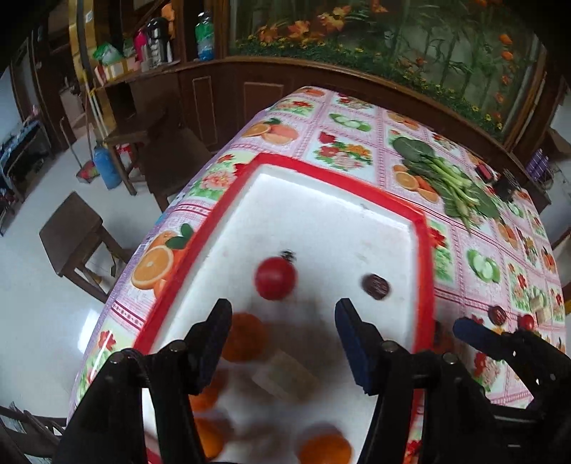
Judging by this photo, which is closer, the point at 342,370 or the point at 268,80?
the point at 342,370

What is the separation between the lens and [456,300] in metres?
0.183

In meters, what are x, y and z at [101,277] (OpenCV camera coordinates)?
(-0.985, 0.174, 0.887)

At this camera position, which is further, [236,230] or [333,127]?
[333,127]

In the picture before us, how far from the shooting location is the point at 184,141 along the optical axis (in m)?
0.787

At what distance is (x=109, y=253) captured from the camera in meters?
0.962

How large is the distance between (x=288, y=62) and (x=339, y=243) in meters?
1.083

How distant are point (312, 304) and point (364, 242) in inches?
3.36

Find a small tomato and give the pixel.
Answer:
(526, 322)

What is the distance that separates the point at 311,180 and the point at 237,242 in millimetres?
107

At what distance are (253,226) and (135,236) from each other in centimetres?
117.5

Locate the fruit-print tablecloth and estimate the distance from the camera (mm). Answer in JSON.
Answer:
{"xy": [342, 150], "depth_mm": 301}

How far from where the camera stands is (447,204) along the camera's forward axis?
10.18 inches

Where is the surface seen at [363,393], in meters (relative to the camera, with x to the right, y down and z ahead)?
(0.063, 0.115, 0.134)

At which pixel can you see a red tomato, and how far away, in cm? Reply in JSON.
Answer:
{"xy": [275, 277], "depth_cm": 15.3}

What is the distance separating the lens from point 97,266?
915 millimetres

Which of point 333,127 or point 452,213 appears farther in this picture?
point 333,127

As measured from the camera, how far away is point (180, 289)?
156mm

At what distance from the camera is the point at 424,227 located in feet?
0.651

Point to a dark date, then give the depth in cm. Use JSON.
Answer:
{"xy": [375, 286], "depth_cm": 16.9}

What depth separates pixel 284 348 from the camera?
0.151 metres
